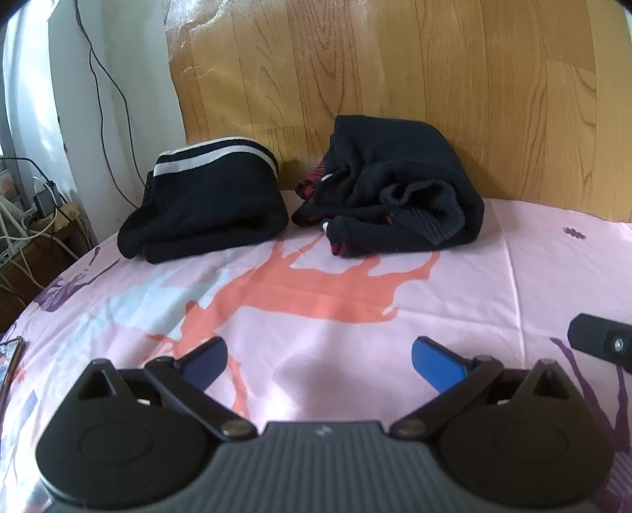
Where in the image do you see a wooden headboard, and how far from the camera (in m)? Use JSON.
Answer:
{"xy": [395, 79], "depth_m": 0.325}

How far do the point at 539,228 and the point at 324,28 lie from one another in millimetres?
378

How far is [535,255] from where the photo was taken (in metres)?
0.234

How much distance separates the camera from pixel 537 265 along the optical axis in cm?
22.1

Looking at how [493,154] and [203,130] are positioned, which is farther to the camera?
[203,130]

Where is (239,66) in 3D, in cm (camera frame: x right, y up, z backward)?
(-13.1, 31.5, -36.4)

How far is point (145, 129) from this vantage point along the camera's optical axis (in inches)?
18.33

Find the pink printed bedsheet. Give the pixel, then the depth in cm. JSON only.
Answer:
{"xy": [316, 300], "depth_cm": 21.6}

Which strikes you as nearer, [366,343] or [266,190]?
[366,343]

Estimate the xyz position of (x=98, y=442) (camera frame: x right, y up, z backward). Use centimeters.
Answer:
(-5.0, -3.8, -4.2)

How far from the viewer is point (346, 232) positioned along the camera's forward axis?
0.237 m

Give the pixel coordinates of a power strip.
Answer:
[36, 205]

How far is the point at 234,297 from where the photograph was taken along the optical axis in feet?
0.746

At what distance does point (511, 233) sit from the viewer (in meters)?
0.270

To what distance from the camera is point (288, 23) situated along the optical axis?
0.307 m

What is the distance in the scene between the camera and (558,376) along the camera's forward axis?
0.225 feet

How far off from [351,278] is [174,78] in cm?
47.7

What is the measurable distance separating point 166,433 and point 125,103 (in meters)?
0.666

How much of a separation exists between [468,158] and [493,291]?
0.786ft

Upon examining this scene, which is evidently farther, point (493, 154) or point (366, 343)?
point (493, 154)
